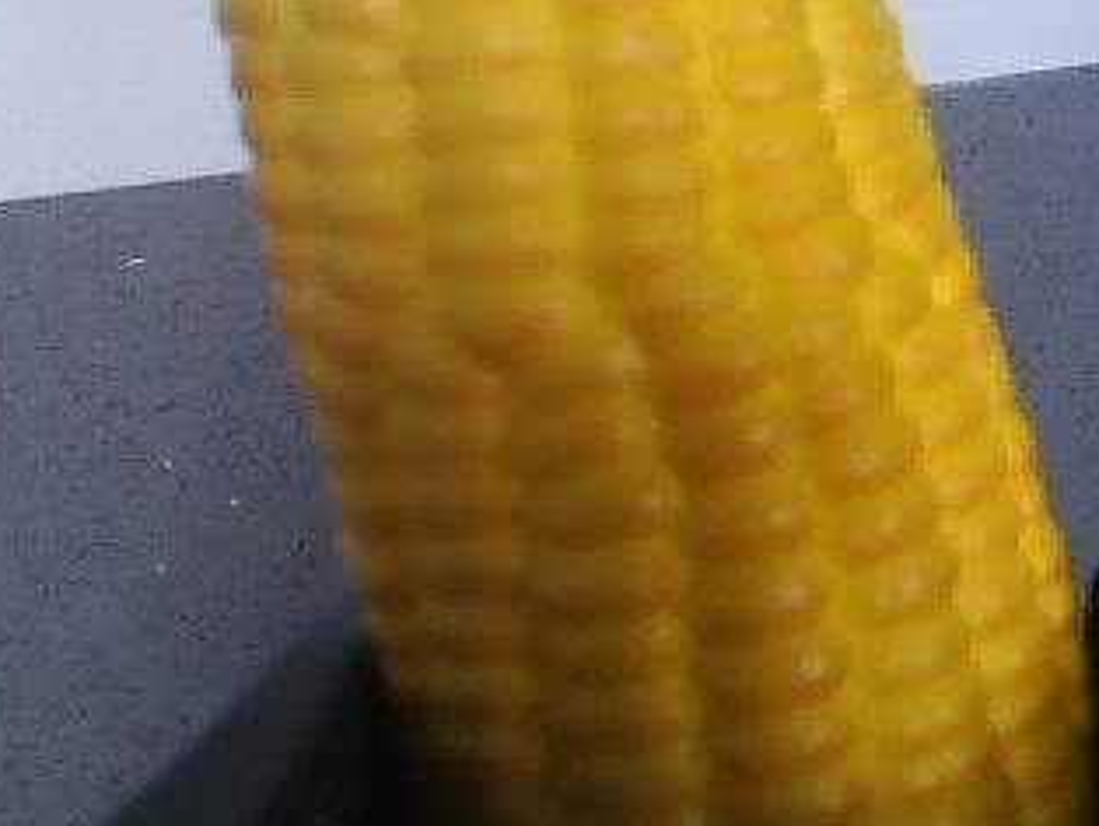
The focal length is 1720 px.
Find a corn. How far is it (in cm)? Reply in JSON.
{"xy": [708, 551], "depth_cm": 9.3}
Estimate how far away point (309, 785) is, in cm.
8.7
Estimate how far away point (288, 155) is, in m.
0.09
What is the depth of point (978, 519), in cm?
10.0
